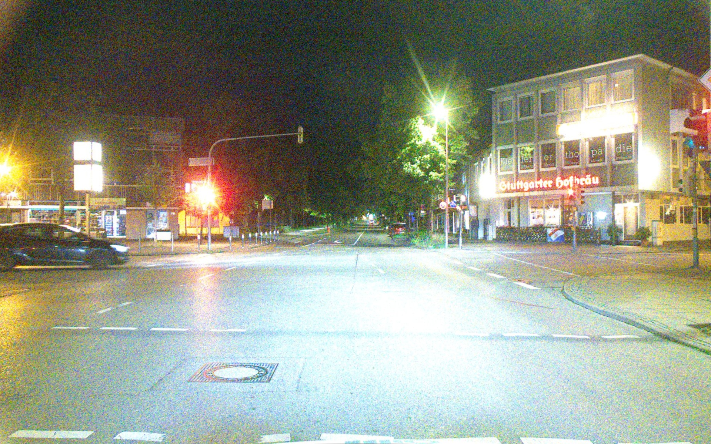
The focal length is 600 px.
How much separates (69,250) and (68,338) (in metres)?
12.6

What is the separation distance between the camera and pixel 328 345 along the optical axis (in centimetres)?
760

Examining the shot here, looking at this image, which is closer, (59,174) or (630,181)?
(630,181)

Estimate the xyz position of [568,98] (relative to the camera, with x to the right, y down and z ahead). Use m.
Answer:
(12.89, -7.09, 37.20)

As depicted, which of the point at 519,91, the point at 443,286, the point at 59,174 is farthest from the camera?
the point at 59,174

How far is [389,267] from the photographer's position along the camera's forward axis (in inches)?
835

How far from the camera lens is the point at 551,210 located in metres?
41.7

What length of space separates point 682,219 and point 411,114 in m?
19.0

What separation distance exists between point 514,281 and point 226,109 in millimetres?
48792

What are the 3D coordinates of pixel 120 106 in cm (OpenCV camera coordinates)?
(-2245, -1000, 5580)

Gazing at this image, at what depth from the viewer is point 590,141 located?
35.9 metres

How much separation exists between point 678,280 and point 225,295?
10938 millimetres

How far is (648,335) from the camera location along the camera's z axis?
8.49 m

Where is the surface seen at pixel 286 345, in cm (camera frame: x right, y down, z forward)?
(-94, 151, 748)

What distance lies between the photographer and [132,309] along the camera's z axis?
10254 millimetres

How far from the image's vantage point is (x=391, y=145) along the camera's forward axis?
41362 mm

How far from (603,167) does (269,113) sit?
139ft

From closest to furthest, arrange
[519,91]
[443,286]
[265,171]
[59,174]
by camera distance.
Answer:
[443,286]
[519,91]
[59,174]
[265,171]

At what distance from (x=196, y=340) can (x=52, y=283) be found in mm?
9547

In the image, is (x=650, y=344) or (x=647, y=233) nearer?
(x=650, y=344)

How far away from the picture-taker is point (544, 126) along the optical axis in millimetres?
38107

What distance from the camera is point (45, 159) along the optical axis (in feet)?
145

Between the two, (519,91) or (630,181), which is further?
(519,91)
